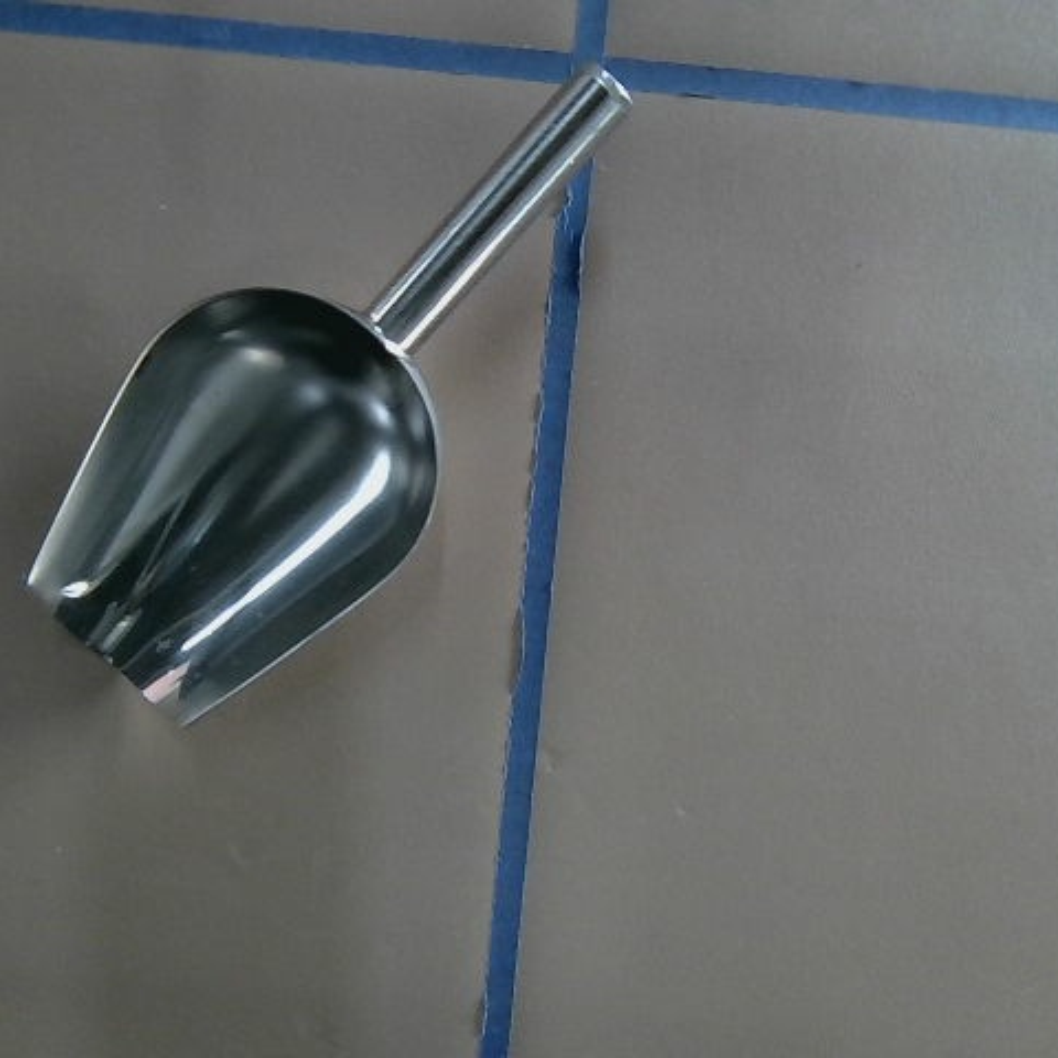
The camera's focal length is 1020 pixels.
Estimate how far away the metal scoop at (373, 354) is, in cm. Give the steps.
True span ~ 23.2 cm
Edges: (87, 641), (628, 100)
Span in pixels = sqrt((628 - 87)**2 + (641 - 100)**2) = 765 px
Depth = focal length * true span / span in pixels = 1020 * 23.2 / 765 = 30.9 cm
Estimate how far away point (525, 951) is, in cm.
35.2
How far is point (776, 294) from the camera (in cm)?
33.6
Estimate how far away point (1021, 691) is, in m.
0.35
